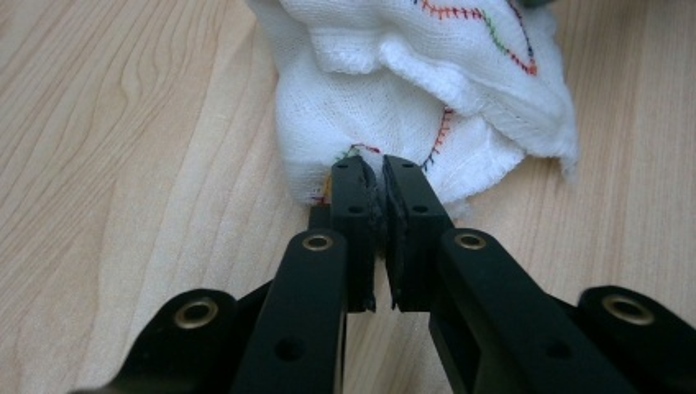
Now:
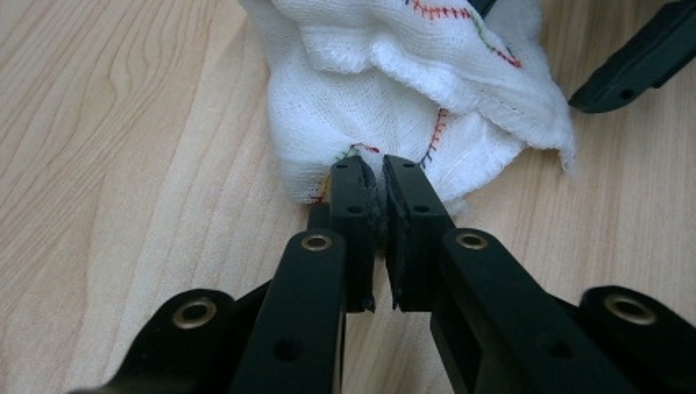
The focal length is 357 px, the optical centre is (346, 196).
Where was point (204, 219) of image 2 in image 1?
[213, 224]
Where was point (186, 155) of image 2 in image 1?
[195, 160]
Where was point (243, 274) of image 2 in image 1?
[251, 279]
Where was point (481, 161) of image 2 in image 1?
[484, 166]
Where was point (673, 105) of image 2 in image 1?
[681, 112]
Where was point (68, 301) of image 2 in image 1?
[80, 304]
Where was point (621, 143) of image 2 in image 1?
[627, 150]
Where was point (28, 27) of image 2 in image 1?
[42, 34]
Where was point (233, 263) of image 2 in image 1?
[242, 268]
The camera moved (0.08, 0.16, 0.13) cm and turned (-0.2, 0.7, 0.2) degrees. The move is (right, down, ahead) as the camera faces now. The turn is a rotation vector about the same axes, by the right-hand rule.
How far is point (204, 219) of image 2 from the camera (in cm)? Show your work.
Same point in image 1: (213, 224)
Lens distortion: small
With the camera's turn undone = (213, 224) rotated by (0.2, -0.7, -0.2) degrees = (208, 223)
Disparity in x = 208 - 204 = 4 px, too small to triangulate
Depth by eye ≈ 12.2 cm
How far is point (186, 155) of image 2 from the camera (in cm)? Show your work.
Same point in image 1: (195, 160)
Lens distortion: small
With the camera's turn undone = (195, 160) rotated by (0.2, -0.7, -0.2) degrees = (190, 159)
Disparity in x = 190 - 186 = 4 px, too small to triangulate
Depth by eye ≈ 13.2 cm
